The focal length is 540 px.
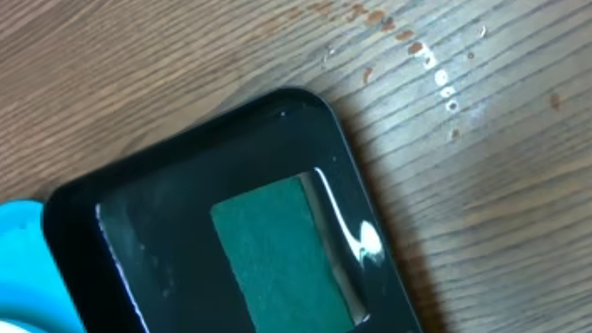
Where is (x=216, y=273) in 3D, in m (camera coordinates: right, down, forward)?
(-0.048, 0.067, 0.346)

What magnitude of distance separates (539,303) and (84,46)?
0.315 metres

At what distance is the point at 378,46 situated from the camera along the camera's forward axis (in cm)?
30.4

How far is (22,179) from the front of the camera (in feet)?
1.261

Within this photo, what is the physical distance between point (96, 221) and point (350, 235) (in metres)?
0.163

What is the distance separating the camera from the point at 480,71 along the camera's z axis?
0.946ft

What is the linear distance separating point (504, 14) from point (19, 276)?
1.156ft

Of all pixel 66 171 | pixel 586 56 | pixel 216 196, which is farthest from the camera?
pixel 66 171

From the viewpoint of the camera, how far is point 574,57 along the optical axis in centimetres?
27.2

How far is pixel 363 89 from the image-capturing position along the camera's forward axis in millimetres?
309

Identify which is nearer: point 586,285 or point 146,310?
point 586,285

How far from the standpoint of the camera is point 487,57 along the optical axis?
28.6cm

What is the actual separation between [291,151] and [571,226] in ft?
0.539

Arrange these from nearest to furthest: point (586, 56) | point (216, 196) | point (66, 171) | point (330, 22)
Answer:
point (586, 56)
point (330, 22)
point (216, 196)
point (66, 171)

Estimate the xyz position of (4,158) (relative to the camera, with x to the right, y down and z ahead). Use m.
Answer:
(-0.189, -0.005, 0.387)

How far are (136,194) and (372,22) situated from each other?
0.180 metres

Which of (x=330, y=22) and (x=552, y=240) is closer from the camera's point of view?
(x=552, y=240)

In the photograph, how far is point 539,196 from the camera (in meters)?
0.284

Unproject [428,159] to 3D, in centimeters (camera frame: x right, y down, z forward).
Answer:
(7.6, -0.4, 30.1)

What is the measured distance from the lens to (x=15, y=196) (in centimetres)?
38.7

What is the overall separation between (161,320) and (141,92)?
0.144 m

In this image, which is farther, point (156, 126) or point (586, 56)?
point (156, 126)

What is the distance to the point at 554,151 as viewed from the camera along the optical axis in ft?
0.918
